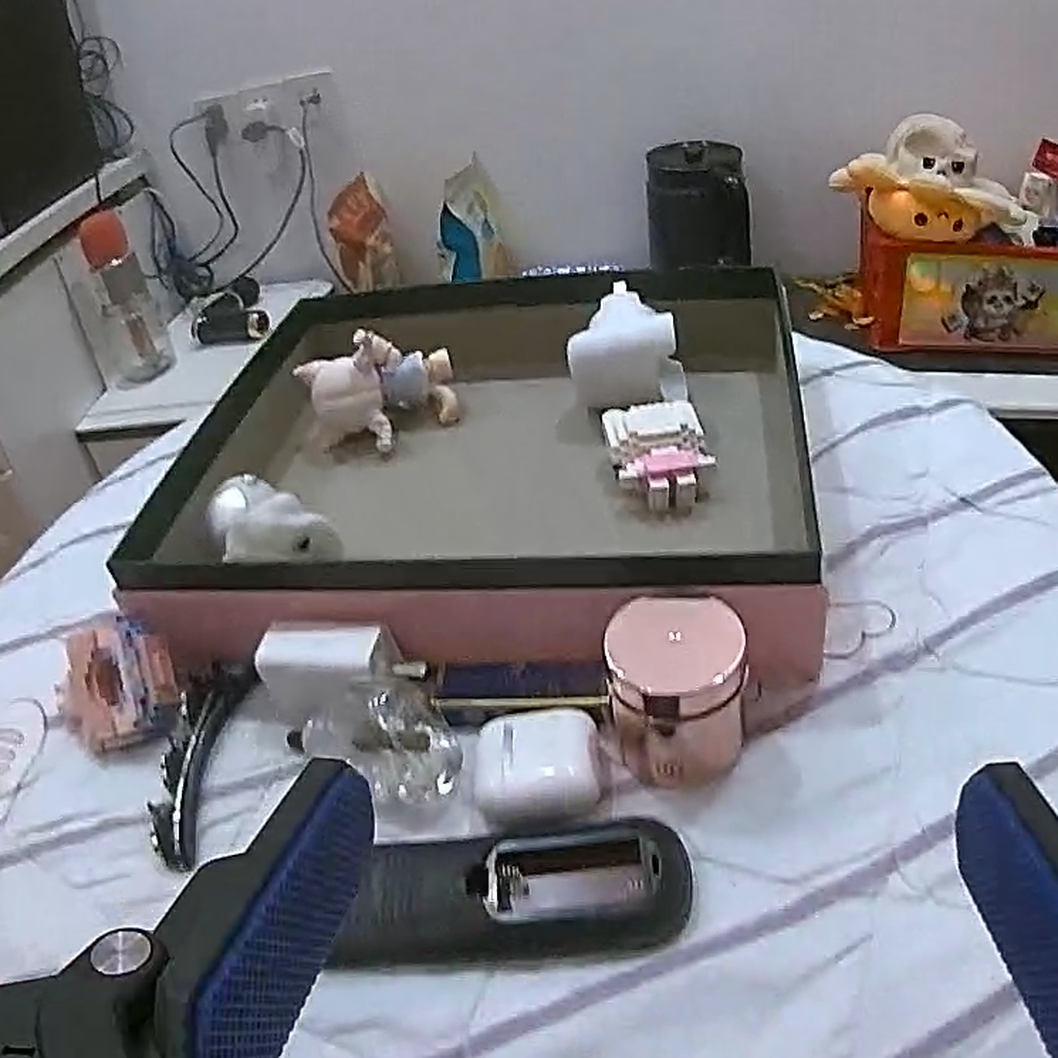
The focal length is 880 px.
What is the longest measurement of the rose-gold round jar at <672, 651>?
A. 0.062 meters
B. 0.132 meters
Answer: A
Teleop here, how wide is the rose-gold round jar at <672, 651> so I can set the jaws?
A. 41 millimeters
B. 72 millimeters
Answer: A
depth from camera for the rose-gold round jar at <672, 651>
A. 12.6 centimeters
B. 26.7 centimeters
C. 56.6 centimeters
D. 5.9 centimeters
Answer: B
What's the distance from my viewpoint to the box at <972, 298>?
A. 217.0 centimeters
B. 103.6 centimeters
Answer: B
